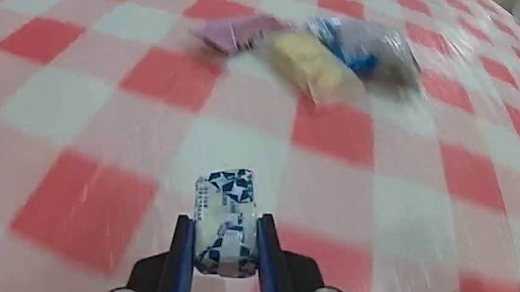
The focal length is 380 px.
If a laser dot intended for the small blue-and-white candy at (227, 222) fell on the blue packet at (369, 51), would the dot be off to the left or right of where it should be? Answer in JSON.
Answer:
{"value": "right"}
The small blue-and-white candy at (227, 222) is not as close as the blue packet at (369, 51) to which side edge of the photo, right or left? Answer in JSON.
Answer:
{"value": "right"}
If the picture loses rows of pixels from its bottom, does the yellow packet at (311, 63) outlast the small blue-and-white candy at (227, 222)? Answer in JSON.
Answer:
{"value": "yes"}
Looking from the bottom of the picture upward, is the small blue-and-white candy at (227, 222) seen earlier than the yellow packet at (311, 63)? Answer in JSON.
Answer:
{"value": "yes"}
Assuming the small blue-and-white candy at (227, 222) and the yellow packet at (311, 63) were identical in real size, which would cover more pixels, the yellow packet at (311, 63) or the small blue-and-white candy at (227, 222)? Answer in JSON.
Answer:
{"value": "the small blue-and-white candy"}
